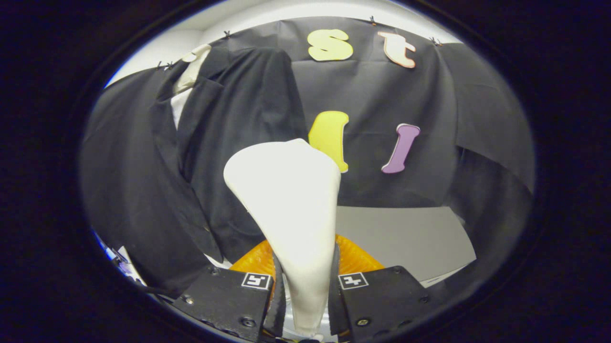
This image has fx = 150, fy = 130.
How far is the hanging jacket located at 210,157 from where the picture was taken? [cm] The depth is 21.5cm.
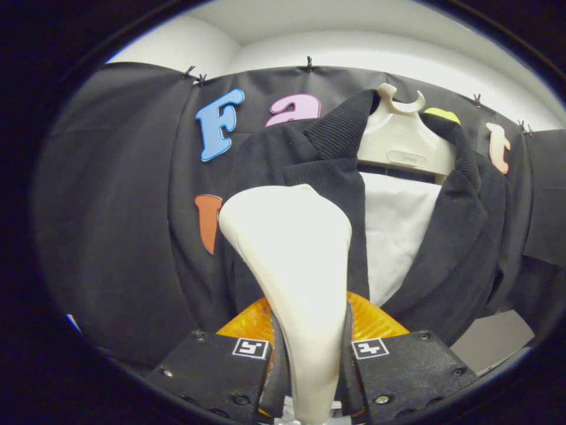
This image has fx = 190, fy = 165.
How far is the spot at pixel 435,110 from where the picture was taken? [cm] The depth is 42.1cm.
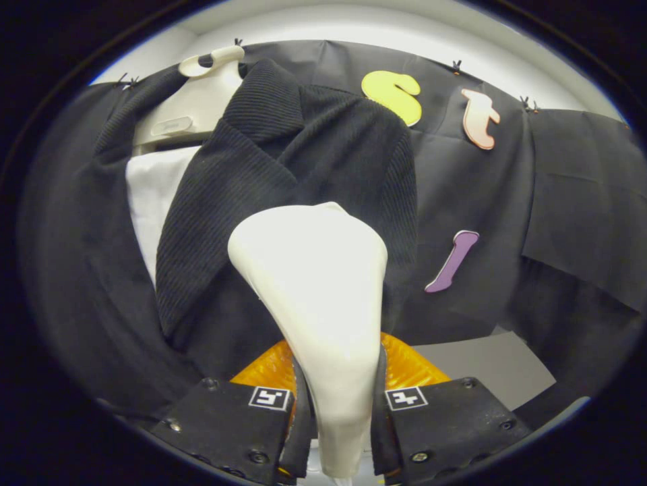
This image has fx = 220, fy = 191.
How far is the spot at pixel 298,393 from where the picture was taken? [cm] The depth is 6.9cm.
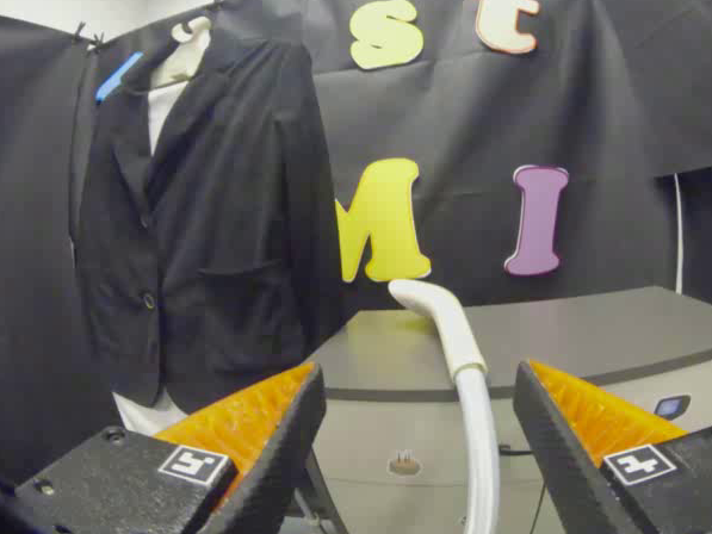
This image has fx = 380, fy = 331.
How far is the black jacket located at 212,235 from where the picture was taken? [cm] The depth is 45.6cm.
